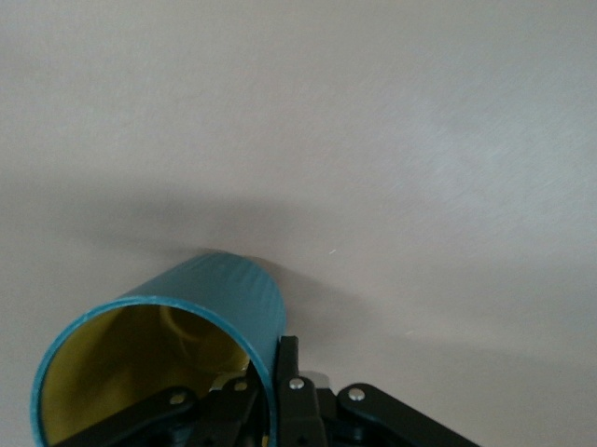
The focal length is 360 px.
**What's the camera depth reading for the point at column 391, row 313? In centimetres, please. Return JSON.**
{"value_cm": 21.7}

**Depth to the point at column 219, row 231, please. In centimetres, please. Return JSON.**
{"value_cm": 21.9}

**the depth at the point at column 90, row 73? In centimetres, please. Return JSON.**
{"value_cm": 21.4}

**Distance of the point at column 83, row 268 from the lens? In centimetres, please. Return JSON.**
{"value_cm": 22.7}

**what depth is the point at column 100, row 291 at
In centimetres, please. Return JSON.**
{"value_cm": 22.8}

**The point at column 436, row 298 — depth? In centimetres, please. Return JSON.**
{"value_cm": 21.5}

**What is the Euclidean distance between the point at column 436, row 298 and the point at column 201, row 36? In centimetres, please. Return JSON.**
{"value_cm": 20.7}

